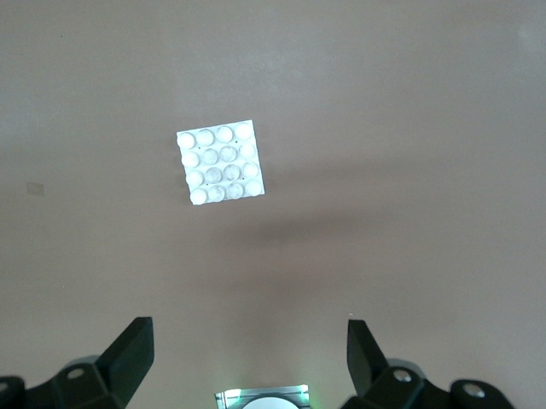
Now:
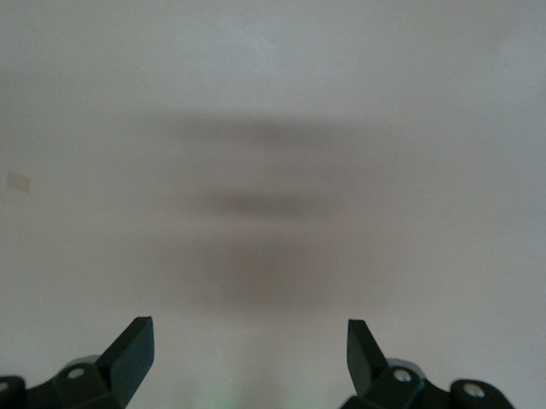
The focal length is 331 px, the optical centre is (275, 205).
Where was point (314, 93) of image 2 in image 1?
[244, 76]
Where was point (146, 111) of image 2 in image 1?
[118, 115]
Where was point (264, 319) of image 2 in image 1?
[247, 282]
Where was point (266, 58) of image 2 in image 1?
[201, 56]
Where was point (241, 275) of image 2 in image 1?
[218, 242]
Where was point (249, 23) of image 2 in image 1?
[182, 32]
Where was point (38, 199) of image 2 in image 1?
[51, 200]
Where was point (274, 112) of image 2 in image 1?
[216, 98]
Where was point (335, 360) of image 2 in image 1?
[320, 316]
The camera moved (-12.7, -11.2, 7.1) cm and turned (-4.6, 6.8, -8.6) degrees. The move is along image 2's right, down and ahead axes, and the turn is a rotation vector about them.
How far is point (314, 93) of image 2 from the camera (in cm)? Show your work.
In image 1: (244, 76)
Lens distortion: small
With the camera's turn undone = (244, 76) rotated by (4.6, -6.8, 8.6) degrees = (225, 36)
Parallax in x = 225 - 314 = -89 px
Pixels from centre = 225 - 275 = -50 px
Depth = (focal length * move right - pixels from centre * move ahead) / parallax = (331 * (-12.7) - (-50) * 7.1) / (-89) = (-4203.7 - (-355)) / (-89) = -3848.7 / (-89) = 43.2 cm
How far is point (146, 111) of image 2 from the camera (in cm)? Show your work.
In image 1: (118, 115)
Lens distortion: small
With the camera's turn undone = (118, 115) rotated by (4.6, -6.8, 8.6) degrees = (81, 51)
Parallax in x = 81 - 146 = -65 px
Pixels from centre = 81 - 275 = -194 px
Depth = (focal length * move right - pixels from centre * move ahead) / parallax = (331 * (-12.7) - (-194) * 7.1) / (-65) = (-4203.7 - (-1377.4)) / (-65) = -2826.3 / (-65) = 43.5 cm
